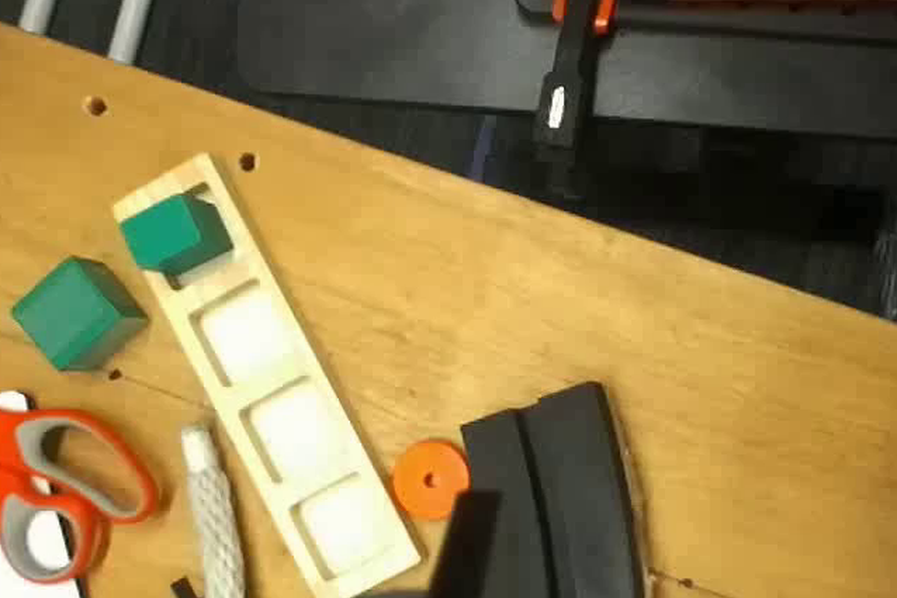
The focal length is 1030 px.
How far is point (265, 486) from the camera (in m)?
0.49
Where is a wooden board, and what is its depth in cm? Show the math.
Pixel: (227, 307)
Endpoints: (157, 179), (373, 586)
Apparent size = sqrt((373 - 157)^2 + (586 - 179)^2) = 461 px
Actual size ≈ 21.7 cm
Depth = focal length * actual size / apparent size = 1030 * 21.7 / 461 = 48.5 cm
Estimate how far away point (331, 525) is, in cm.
49.1
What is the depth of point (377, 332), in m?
0.49
